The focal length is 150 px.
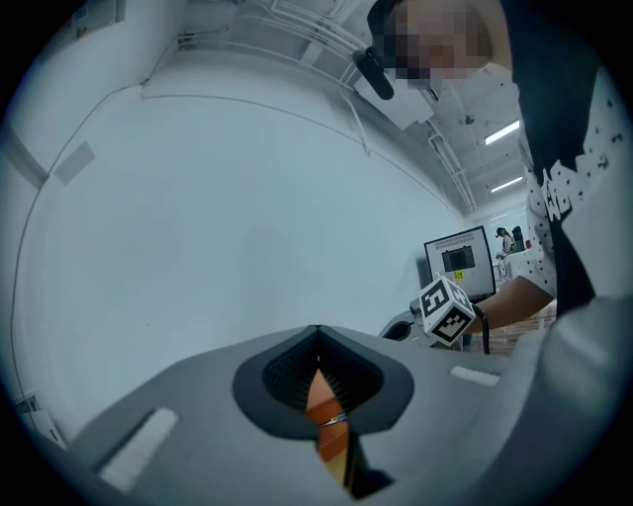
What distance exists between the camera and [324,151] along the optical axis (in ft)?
2.723

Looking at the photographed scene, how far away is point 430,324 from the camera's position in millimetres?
186

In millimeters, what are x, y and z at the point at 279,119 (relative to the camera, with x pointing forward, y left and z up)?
(730, 228, 830)

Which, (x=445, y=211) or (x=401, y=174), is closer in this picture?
(x=401, y=174)

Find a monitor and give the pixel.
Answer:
[457,261]

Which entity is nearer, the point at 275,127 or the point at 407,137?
the point at 275,127

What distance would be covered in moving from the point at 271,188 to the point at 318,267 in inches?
15.18

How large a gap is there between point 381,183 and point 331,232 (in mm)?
742

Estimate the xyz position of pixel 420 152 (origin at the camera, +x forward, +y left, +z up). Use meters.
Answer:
(2.506, -2.288, 2.188)

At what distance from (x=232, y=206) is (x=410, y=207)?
1.437 metres

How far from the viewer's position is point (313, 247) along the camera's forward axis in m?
0.606

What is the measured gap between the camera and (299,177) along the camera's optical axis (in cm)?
67.3

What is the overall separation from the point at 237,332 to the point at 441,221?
8.319 ft

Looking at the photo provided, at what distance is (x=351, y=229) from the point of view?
29.29 inches

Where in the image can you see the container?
[322,395]

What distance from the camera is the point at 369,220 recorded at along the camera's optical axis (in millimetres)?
839

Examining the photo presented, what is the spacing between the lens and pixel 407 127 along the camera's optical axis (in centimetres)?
202.6

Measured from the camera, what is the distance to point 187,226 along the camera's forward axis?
397 millimetres
